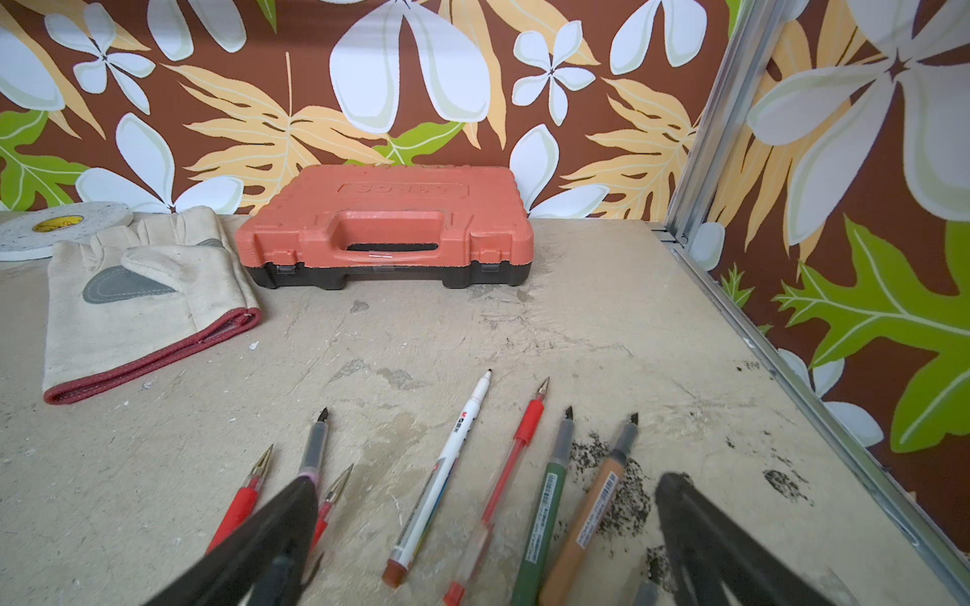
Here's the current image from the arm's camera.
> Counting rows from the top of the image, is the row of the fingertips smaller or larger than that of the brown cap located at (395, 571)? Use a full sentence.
The row number is smaller for the fingertips.
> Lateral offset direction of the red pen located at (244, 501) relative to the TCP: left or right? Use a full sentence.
With respect to the fingers, the red pen located at (244, 501) is located on the left.
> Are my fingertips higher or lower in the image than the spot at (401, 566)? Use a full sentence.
In the image, the fingertips appear higher than the spot at (401, 566).
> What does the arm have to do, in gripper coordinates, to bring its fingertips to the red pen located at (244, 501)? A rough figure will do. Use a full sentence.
Go 13 centimetres to the left, 8 centimetres down and 5 centimetres forward.
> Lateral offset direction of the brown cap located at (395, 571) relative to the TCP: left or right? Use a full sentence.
With respect to the fingers, the brown cap located at (395, 571) is located on the left.
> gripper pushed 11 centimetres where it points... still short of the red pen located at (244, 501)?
No
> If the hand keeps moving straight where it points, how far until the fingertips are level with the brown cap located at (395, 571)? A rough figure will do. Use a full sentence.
In the gripper's forward direction, the gap from the tips to the brown cap located at (395, 571) measures 3 centimetres.
